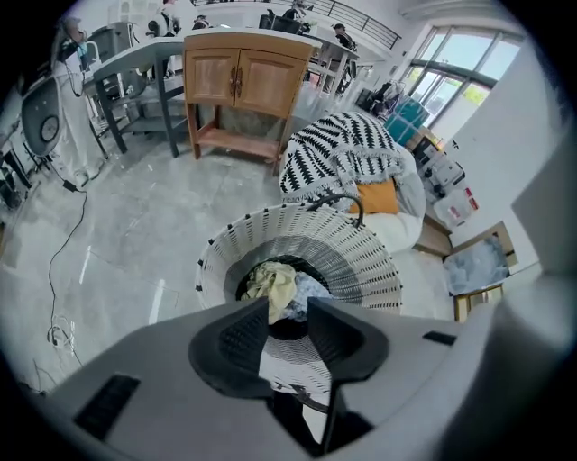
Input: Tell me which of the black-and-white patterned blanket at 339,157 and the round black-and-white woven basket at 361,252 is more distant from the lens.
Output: the black-and-white patterned blanket
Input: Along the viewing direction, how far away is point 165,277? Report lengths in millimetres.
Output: ~477 mm
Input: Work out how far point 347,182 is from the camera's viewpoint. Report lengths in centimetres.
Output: ~55.9 cm
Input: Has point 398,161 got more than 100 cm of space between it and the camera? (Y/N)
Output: N
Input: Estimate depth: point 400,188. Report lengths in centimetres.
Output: ~62.3 cm
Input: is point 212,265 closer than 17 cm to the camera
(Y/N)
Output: N
